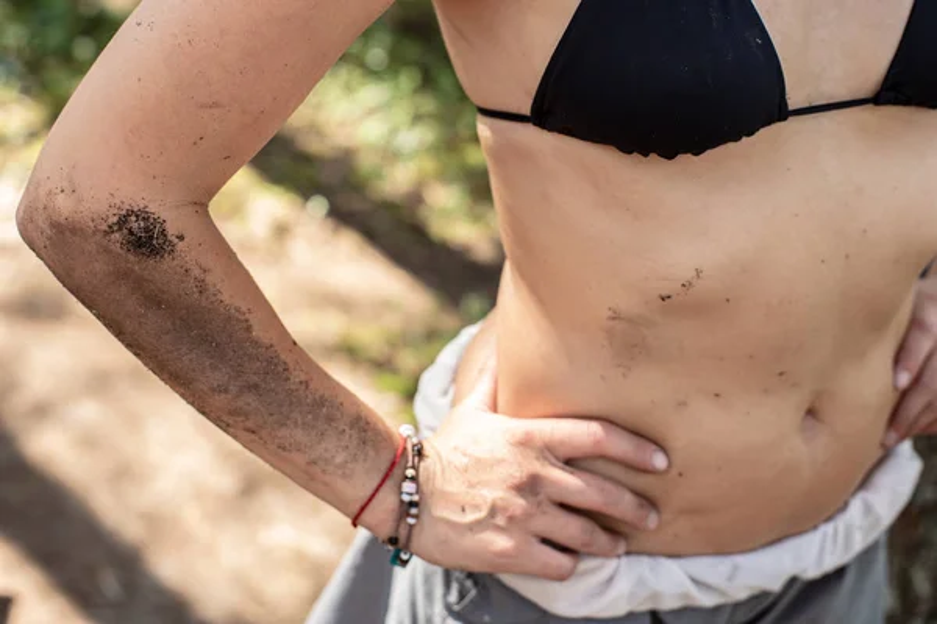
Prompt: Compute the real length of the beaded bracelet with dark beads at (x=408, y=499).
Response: 0.066 m, roughly.

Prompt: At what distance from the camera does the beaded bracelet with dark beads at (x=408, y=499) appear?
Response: It's 0.902 m away.

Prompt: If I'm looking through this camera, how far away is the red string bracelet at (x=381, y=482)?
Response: 0.899 m.

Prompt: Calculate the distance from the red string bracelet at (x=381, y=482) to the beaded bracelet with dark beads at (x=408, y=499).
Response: Best guess: 0.015 m.

